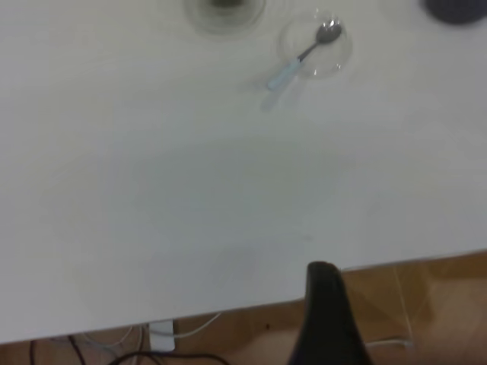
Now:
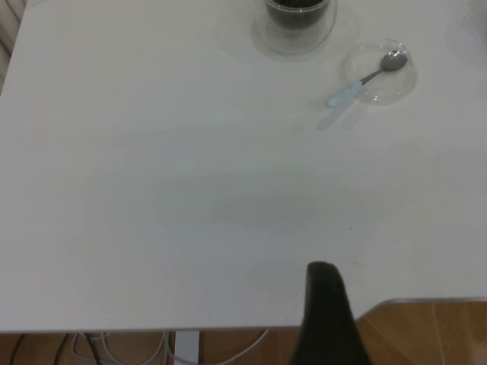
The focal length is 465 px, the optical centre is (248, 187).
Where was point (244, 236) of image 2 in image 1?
[198, 225]
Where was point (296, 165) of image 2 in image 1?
[242, 148]
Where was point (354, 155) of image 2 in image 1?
[298, 133]
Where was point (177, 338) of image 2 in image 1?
hidden
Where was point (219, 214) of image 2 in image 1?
[171, 206]
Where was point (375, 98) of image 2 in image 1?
[314, 72]
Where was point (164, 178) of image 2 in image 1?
[112, 174]
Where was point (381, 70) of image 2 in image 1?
[317, 43]
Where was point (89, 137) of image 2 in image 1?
[28, 139]
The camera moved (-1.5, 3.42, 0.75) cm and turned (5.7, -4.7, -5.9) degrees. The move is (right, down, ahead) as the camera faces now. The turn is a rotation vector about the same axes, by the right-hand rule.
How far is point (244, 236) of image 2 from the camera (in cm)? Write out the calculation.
In image 1: (198, 225)
Lens distortion: small
Corrected for the turn = (198, 225) rotated by (-5.7, 4.7, 5.9) degrees = (230, 268)
Disparity in y = 268 - 236 = 32 px
Pixels from centre = 268 - 187 = 81 px
Depth = (focal length × move down - pixels from centre × move ahead) / disparity = (465 × 3.42 - 81 × 0.75) / 32 = (1590.3 - 60.75) / 32 = 1529.55 / 32 = 47.8 cm
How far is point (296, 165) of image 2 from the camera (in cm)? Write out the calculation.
In image 1: (242, 148)
Lens distortion: small
Corrected for the turn = (242, 148) rotated by (-5.7, 4.7, 5.9) degrees = (282, 196)
Disparity in y = 196 - 165 = 31 px
Pixels from centre = 196 - 187 = 9 px
Depth = (focal length × move down - pixels from centre × move ahead) / disparity = (465 × 3.42 - 9 × 0.75) / 31 = (1590.3 - 6.75) / 31 = 1583.55 / 31 = 51.1 cm
